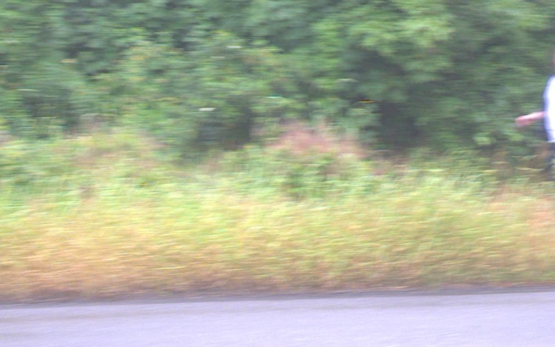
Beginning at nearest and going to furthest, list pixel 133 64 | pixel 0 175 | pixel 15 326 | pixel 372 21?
pixel 15 326, pixel 0 175, pixel 372 21, pixel 133 64

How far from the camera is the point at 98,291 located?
12717 millimetres

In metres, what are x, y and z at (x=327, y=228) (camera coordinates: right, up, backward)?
(0.36, -0.39, -13.44)

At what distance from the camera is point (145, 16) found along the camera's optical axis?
22561 mm

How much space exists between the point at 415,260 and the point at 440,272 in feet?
0.67

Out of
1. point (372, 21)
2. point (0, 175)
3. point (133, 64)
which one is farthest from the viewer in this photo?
point (133, 64)

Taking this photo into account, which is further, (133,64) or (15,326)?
(133,64)

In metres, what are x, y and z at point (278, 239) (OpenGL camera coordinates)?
(0.01, -0.46, -13.24)

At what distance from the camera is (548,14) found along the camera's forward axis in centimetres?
2018

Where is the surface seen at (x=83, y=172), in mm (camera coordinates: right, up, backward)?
(-1468, 3, -14134)

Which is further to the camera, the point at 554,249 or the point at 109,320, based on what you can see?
the point at 554,249

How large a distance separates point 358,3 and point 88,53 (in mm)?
4487

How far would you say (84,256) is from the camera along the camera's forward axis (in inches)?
506

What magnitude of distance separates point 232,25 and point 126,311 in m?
11.7

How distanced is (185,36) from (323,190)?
9.36m

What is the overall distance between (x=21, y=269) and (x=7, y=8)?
9.34 meters

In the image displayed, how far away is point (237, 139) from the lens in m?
20.4

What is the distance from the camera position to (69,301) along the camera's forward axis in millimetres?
12661

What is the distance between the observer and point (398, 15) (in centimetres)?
1994

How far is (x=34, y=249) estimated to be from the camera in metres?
12.8

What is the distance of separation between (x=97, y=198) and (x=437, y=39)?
6.47 m

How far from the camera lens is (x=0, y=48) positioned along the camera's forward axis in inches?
833
